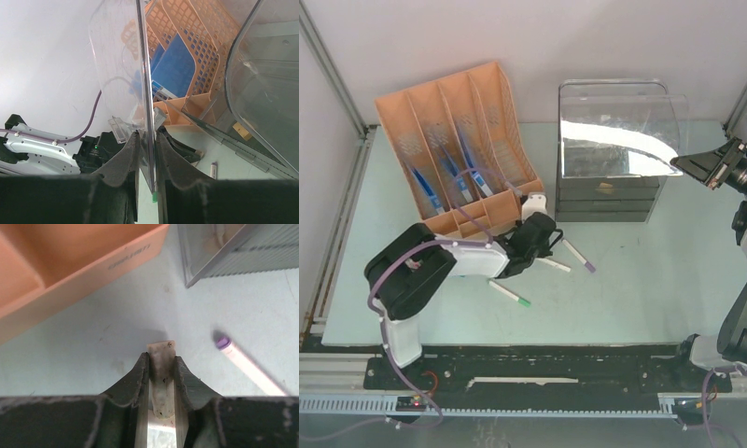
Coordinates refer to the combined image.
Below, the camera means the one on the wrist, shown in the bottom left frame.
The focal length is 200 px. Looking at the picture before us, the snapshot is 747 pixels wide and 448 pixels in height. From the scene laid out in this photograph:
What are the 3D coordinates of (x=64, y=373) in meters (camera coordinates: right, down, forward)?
(-0.061, 0.027, 0.150)

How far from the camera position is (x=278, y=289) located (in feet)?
0.556

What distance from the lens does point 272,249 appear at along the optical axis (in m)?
0.110

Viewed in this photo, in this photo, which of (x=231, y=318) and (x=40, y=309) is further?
(x=231, y=318)

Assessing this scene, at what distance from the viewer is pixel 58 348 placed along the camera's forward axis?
0.492 feet

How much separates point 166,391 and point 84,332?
0.074 metres

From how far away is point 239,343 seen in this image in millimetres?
164

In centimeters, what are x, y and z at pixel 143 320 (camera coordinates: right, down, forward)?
(-0.5, -1.2, 15.7)

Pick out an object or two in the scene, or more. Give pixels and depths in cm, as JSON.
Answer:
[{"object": "small whitish eraser", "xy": [161, 362], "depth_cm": 13.9}]

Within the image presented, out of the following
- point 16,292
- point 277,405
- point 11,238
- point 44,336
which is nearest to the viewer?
point 277,405

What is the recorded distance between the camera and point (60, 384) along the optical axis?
149 mm

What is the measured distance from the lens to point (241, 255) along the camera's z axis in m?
0.113

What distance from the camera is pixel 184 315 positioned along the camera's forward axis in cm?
16.0

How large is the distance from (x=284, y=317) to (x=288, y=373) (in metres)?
0.050

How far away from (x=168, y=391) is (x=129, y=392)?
0.210ft

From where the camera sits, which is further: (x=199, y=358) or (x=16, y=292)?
(x=199, y=358)

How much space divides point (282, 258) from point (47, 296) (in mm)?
153

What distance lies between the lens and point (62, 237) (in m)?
0.147
